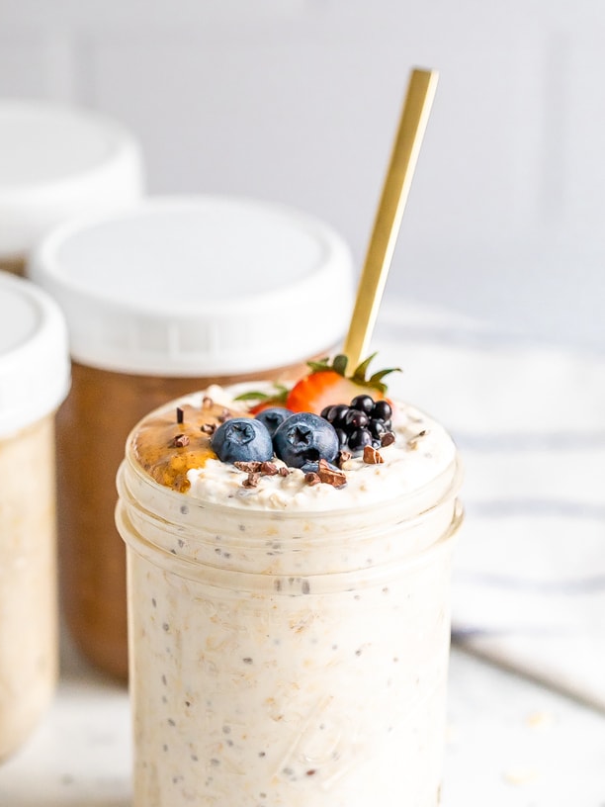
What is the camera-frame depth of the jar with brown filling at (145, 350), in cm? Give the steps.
Opposite edges: (338, 234), (74, 647)
Actual span across the view ≈ 13.7 cm
Span in pixels = √((338 − 74)² + (647 − 234)²) = 490 px
Focal length ≈ 2450 px
Distance from the camera = focal length × actual span ÷ span in pixels = 2450 × 13.7 ÷ 490 = 68.5 cm
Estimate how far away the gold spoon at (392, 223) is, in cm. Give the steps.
Opposite edges: (426, 69), (349, 378)
Actual span across the view ≈ 7.8 cm
Span in pixels = √((426 − 349)² + (378 − 69)²) = 318 px
Distance from the camera = focal length × actual span ÷ span in pixels = 2450 × 7.8 ÷ 318 = 60.1 cm
